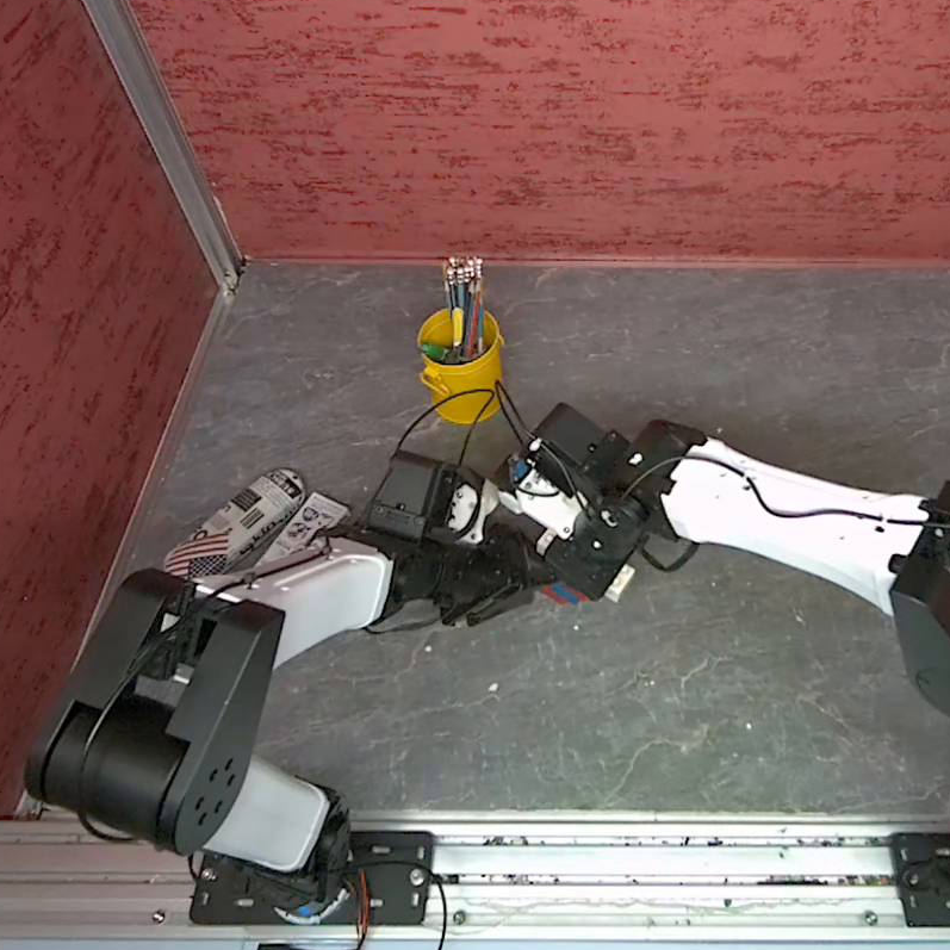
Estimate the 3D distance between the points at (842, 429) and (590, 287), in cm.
39.2
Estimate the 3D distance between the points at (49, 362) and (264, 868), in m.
0.548
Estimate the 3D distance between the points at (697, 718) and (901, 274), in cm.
69.1
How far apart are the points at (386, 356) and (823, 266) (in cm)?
62.9
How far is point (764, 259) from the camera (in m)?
1.263
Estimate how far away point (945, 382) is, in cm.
111.3
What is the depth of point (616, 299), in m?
1.204
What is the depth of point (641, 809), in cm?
79.4
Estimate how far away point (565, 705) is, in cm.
85.4
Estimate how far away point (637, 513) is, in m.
0.639
